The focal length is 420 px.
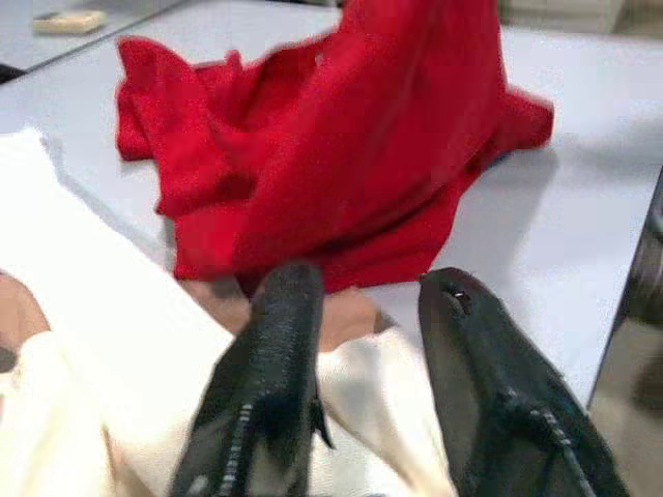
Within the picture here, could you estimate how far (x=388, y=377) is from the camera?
0.526 feet

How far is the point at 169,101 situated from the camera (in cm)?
36.1

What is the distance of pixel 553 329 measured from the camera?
211 millimetres

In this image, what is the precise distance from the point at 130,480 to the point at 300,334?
0.137m

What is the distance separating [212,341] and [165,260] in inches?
4.40

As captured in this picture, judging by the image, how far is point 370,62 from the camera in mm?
140

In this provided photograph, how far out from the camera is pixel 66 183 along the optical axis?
0.347m

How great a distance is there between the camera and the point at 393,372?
16.3 cm

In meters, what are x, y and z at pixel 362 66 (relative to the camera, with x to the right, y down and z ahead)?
(0.009, -0.062, 0.140)

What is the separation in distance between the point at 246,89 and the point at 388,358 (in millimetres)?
287

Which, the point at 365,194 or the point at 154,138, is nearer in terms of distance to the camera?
the point at 365,194

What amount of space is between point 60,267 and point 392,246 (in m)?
0.191

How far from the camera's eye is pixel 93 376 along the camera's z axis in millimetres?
182

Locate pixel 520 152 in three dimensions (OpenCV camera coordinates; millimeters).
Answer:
(140, -74, 313)

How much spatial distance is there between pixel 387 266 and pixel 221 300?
95 mm

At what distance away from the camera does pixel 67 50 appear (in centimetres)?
58.5

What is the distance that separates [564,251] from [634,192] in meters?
0.081

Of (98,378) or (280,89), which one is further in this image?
(280,89)

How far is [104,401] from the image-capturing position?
0.174 meters

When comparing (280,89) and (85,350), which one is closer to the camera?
(85,350)

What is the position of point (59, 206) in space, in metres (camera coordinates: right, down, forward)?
(-0.191, -0.031, 0.287)

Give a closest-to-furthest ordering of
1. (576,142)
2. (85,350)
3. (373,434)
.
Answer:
1. (373,434)
2. (85,350)
3. (576,142)

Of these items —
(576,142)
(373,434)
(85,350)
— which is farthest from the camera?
(576,142)
